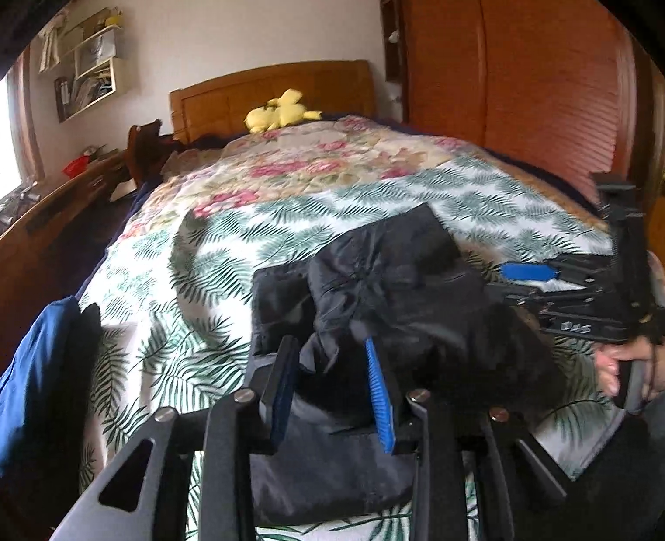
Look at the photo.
What depth does the camera see pixel 296,134 at in centimetres?
=> 138 centimetres
camera to pixel 215,179 distance pls
(in centimetres)
=> 97 centimetres
the depth at the palm-leaf bedspread located at 195,291 in centimetres?
=> 40 centimetres
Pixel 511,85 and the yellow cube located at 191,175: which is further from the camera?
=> I don't see a yellow cube.
At which pixel can you see a black garment, and how far away, in centimetres?
=> 401,300, 24 centimetres
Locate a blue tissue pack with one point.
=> I don't see the blue tissue pack anywhere in the frame.
